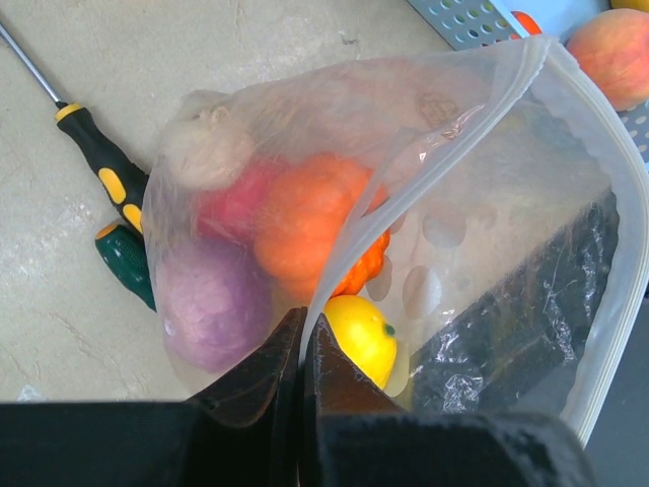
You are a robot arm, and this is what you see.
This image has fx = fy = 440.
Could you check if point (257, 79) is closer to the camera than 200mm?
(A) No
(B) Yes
A
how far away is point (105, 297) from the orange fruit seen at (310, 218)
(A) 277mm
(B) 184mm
B
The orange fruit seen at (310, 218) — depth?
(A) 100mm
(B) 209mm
B
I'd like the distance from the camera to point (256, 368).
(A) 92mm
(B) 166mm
A
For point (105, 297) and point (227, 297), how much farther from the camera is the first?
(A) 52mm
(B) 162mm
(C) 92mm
C
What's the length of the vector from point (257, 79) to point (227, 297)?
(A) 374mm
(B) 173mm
B
